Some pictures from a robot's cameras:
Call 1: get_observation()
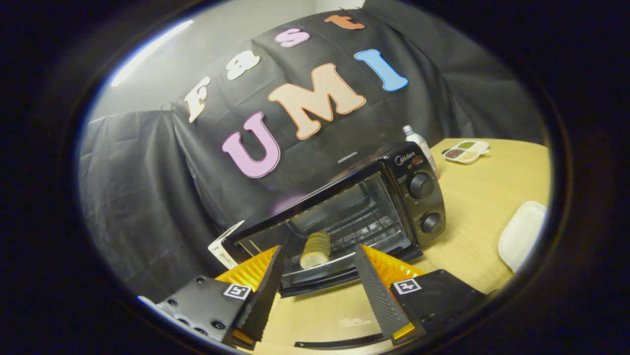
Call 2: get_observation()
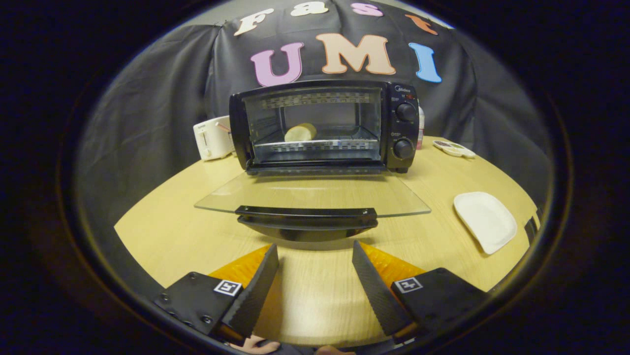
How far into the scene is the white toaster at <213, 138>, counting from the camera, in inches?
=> 16.8 in
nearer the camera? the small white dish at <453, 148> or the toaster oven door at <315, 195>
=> the toaster oven door
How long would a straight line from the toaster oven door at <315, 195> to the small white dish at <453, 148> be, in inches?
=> 22.0 in
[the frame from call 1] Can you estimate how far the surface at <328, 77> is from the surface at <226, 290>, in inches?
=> 30.8 in
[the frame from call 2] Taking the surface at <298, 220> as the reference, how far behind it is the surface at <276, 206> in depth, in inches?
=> 3.8 in
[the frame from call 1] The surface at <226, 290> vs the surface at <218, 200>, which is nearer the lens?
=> the surface at <226, 290>
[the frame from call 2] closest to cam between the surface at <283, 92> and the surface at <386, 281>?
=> the surface at <386, 281>
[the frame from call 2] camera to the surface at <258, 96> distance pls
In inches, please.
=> 9.3 in
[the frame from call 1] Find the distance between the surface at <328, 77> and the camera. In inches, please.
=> 21.8 in
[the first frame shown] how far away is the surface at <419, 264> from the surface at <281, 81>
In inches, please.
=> 34.0 in
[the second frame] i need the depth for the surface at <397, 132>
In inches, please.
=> 9.8 in
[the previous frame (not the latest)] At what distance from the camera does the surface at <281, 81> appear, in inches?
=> 23.0 in
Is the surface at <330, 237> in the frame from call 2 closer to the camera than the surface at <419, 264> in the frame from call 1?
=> yes
